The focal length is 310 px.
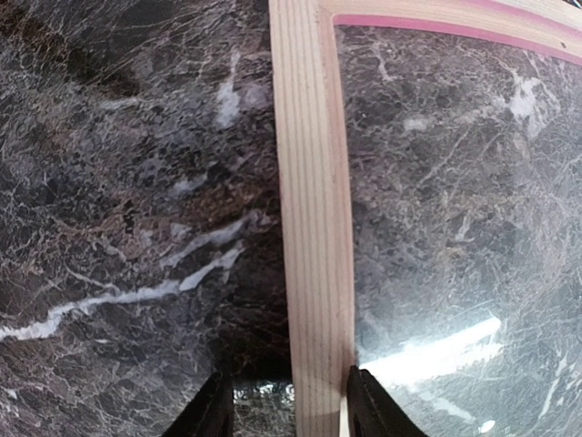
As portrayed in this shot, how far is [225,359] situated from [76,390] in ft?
0.262

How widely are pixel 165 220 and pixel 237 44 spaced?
0.065m

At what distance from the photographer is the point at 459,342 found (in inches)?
3.99

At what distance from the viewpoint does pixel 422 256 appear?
0.325ft

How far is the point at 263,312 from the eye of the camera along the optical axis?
4.01 inches

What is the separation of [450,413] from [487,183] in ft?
0.321

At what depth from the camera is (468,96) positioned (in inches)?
3.71

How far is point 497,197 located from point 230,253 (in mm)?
99

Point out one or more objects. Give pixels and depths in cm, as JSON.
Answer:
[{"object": "pink-red lip", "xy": [427, 26], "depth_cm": 9.2}, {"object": "rail", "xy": [311, 228], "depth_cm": 9.2}]

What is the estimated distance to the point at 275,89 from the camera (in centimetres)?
9.1

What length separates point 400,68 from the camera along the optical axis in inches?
3.71

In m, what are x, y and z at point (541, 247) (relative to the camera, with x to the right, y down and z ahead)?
(0.107, 0.011, 0.098)

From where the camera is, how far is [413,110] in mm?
95

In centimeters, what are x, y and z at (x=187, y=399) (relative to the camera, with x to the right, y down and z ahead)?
(-3.8, 7.1, 10.5)

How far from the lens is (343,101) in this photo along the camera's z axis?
96mm
